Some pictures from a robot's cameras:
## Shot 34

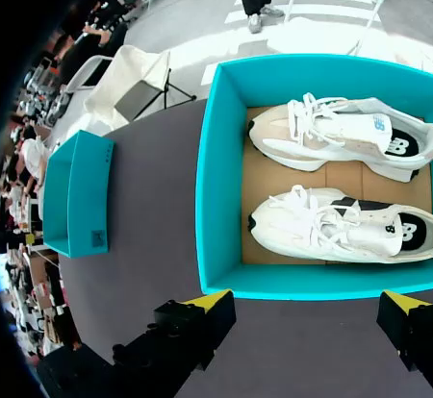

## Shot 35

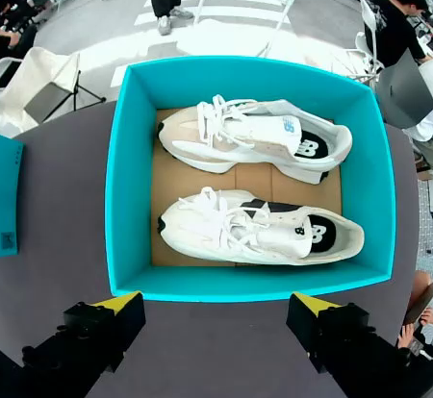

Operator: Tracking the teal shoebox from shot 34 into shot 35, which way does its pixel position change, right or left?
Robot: Left.
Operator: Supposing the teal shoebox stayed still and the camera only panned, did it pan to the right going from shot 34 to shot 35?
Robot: Yes.
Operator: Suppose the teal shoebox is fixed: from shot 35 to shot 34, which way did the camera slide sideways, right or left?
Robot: Left.
